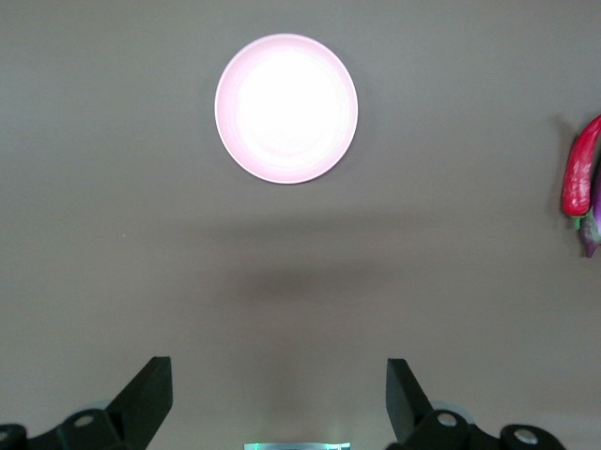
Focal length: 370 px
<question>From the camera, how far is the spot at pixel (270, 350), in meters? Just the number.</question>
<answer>0.616</answer>
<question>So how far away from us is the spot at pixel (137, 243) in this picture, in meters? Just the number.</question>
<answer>0.577</answer>
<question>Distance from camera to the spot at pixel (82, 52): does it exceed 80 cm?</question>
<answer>nope</answer>
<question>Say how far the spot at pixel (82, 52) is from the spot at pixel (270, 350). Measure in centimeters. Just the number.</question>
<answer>53.5</answer>
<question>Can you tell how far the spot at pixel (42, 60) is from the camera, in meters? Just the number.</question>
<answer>0.516</answer>
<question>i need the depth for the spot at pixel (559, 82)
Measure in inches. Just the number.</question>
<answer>20.1</answer>
